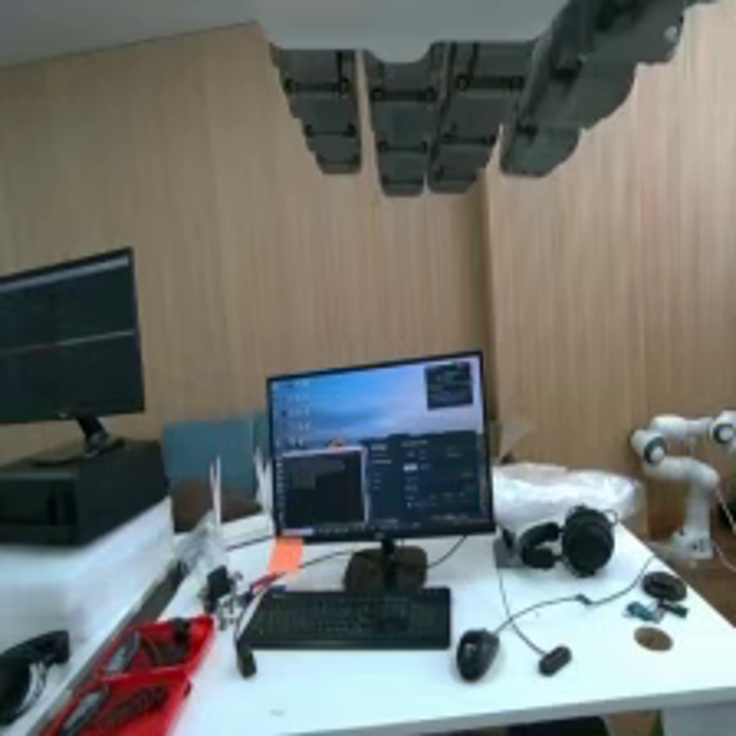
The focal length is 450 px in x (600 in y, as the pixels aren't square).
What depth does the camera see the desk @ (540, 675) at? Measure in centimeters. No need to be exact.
About 77 cm
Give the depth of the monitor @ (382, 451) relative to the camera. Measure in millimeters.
About 1093 mm
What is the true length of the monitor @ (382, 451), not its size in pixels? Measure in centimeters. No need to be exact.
About 53 cm
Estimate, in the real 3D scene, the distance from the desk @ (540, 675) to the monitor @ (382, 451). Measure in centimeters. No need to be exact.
About 48 cm
